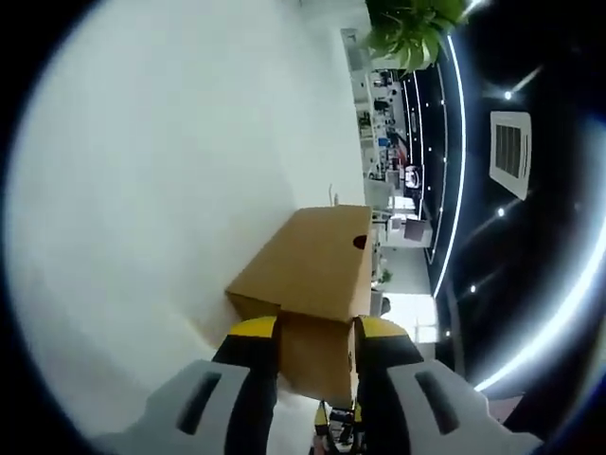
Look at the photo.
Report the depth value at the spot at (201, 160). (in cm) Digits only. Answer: 11.0
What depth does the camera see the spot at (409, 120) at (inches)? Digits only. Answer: 190.2
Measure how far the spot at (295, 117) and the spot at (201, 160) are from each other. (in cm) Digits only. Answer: 17.1
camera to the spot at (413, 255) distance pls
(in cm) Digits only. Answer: 614.7
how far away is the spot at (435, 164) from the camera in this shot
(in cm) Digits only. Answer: 497.0
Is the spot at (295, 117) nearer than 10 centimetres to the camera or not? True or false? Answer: False.
